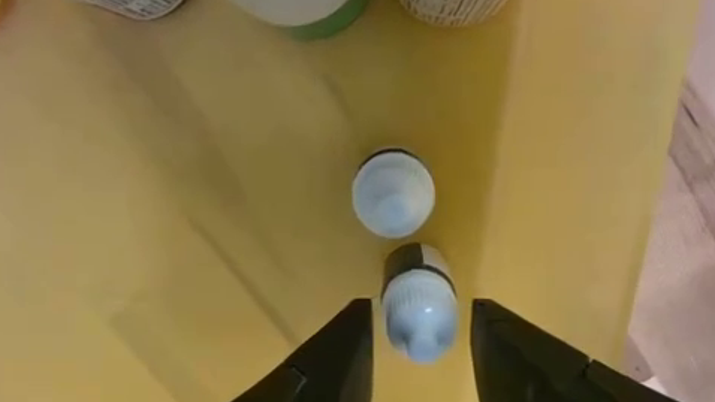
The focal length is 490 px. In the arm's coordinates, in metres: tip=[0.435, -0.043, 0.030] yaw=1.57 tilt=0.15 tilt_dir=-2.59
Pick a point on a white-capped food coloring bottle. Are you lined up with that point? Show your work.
White-capped food coloring bottle: at (418, 305)
Where the gripper would land: (431, 324)
Offset right in the picture ≈ -0.003 m
Offset up in the picture ≈ 0.007 m
Picture right, in the arm's axes = (cos(yaw), sin(yaw)) = (cos(1.57), sin(1.57)) = (0.001, 1.000)
Picture up, in the arm's axes = (-sin(yaw), cos(yaw)) = (-1.000, 0.001)
Move = offset right × picture right + offset up × picture up = -0.003 × (0.001, 1.000) + 0.007 × (-1.000, 0.001) = (-0.007, -0.003) m
Target = tip + move = (0.435, -0.043) + (-0.007, -0.003) = (0.428, -0.046) m
Length of the move = √((-0.007)² + (-0.003)²) = 0.008 m
Lined up (within 0.02 m)? 0.008 < 0.02, so yes
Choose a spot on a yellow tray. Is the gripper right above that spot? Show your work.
Yellow tray: at (133, 260)
Where the gripper would land: (431, 324)
Offset right in the picture ≈ -0.089 m
Offset up in the picture ≈ 0.005 m
Picture right, in the arm's axes = (cos(yaw), sin(yaw)) = (cos(1.57), sin(1.57)) = (0.001, 1.000)
Picture up, in the arm's axes = (-sin(yaw), cos(yaw)) = (-1.000, 0.001)
Move = offset right × picture right + offset up × picture up = -0.089 × (0.001, 1.000) + 0.005 × (-1.000, 0.001) = (-0.005, -0.089) m
Target = tip + move = (0.435, -0.043) + (-0.005, -0.089) = (0.430, -0.132) m
Length of the move = √((-0.005)² + (-0.089)²) = 0.089 m
Lined up (within 0.02 m)? 0.089 ≥ 0.02, so no
